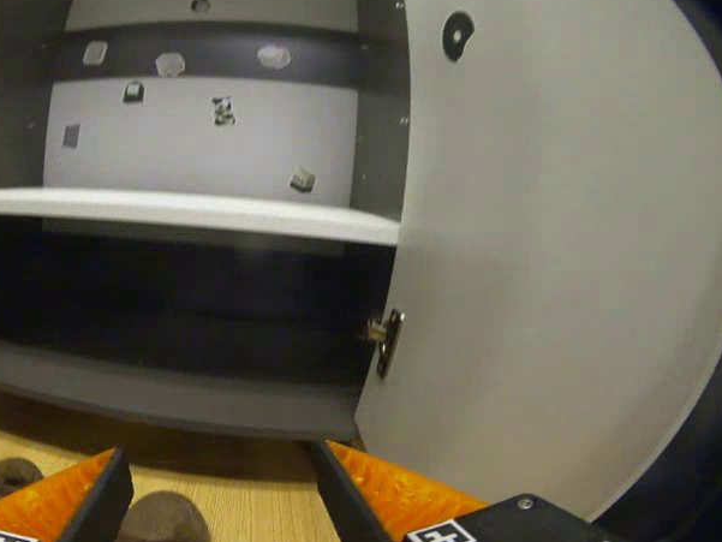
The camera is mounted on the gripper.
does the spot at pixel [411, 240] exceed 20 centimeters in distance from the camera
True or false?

True

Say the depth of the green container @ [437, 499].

Not in the image

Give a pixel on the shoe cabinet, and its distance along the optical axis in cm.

[167, 213], 25.0 centimeters

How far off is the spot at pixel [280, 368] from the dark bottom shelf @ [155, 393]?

About 14.1 centimeters

